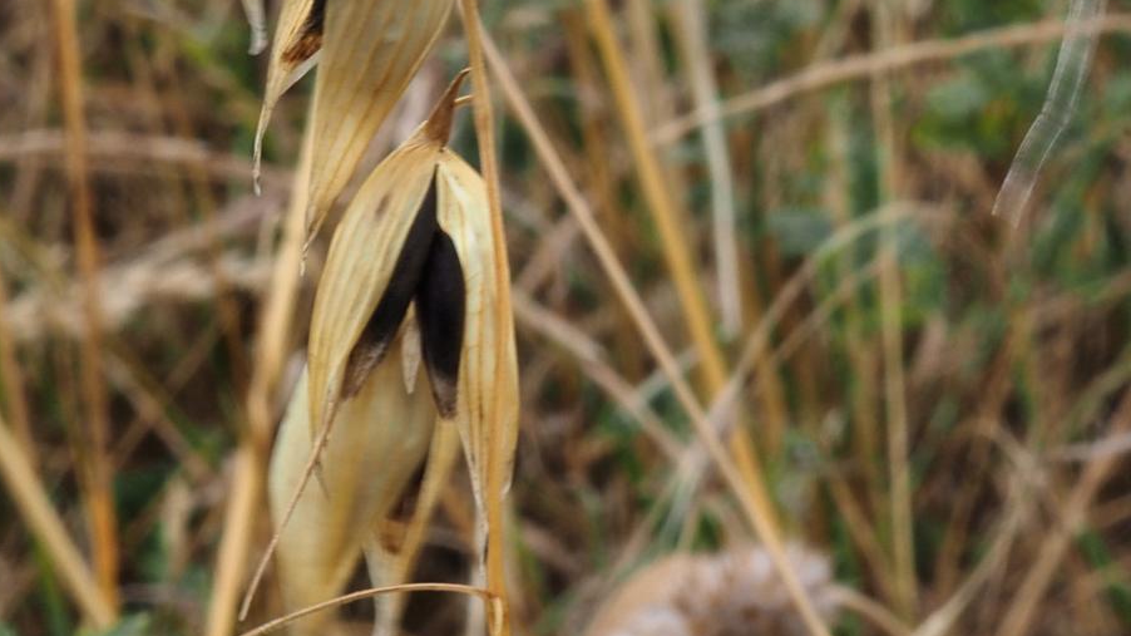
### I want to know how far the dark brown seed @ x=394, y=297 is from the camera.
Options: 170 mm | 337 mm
170 mm

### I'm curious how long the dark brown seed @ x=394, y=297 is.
12 mm.

